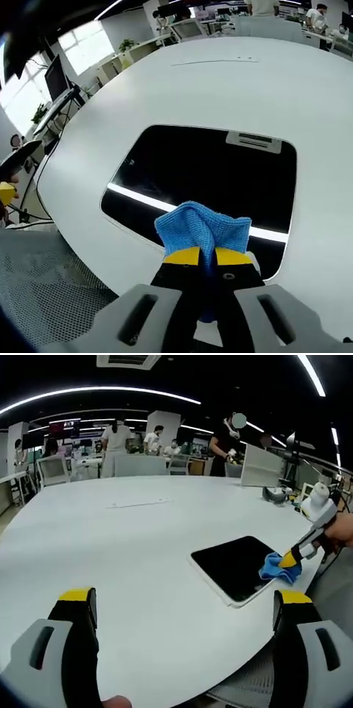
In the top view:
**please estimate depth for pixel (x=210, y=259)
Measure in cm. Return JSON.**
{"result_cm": 9.3}

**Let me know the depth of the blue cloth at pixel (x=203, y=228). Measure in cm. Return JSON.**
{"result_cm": 10.1}

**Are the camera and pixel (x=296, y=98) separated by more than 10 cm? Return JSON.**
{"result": true}

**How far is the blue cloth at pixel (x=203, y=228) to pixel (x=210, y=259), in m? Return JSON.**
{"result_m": 0.023}

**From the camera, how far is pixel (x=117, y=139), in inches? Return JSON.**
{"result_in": 10.9}

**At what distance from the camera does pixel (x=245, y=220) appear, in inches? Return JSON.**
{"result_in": 3.8}

